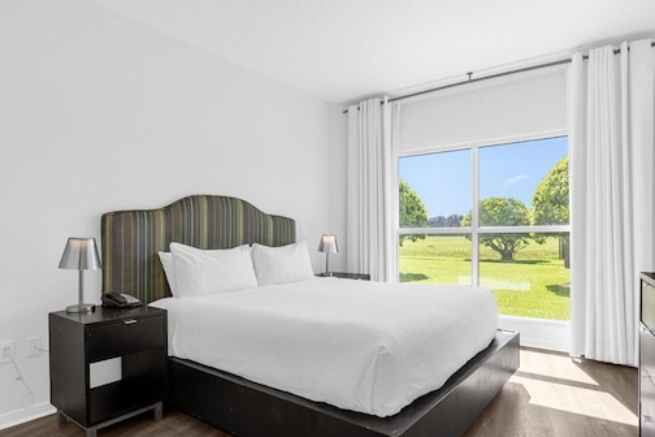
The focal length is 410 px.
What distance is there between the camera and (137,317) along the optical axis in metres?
2.30

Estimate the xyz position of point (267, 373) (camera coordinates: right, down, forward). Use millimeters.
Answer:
(-303, 777, 2019)

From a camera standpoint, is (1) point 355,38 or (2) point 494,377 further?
(1) point 355,38

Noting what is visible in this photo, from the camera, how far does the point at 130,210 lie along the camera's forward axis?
2.96 metres

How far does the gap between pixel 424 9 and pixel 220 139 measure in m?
1.96

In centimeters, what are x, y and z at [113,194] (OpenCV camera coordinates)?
(-152, -17, 289)

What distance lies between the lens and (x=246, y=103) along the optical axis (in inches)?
155

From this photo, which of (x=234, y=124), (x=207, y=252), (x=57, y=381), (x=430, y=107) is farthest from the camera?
(x=430, y=107)

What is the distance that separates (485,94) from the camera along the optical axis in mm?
4229

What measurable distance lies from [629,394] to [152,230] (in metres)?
3.52

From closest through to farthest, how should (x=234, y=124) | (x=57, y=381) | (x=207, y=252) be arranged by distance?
(x=57, y=381), (x=207, y=252), (x=234, y=124)

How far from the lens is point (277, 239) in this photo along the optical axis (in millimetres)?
4100

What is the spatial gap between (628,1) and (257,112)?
3.02 meters

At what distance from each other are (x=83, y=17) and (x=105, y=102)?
551mm

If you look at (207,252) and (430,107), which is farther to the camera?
(430,107)

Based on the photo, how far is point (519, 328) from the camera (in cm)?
406

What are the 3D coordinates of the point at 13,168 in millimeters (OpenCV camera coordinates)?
(-1858, -294, 2410)

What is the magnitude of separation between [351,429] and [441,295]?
118 centimetres

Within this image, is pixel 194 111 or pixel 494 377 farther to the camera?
pixel 194 111

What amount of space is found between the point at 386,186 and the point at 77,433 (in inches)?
139

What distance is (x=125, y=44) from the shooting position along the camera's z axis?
299cm

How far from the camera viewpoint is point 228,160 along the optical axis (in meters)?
3.74

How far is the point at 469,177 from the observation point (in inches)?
176
